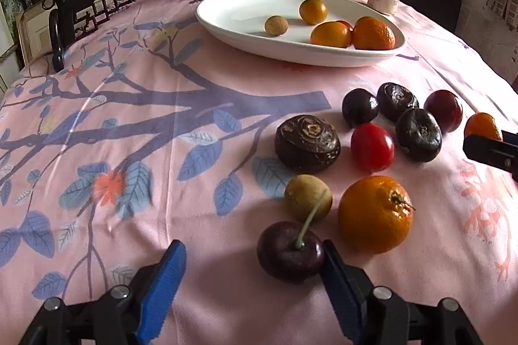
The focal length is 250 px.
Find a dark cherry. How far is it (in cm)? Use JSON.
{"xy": [290, 252], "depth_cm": 10.2}
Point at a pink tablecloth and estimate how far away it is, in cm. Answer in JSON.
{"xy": [210, 327], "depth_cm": 10.1}
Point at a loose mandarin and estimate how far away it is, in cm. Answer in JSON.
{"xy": [375, 213], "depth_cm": 10.0}
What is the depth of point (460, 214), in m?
0.13
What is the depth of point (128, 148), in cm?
16.3
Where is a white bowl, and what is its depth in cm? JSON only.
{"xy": [235, 22], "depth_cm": 26.9}
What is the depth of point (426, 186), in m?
0.14
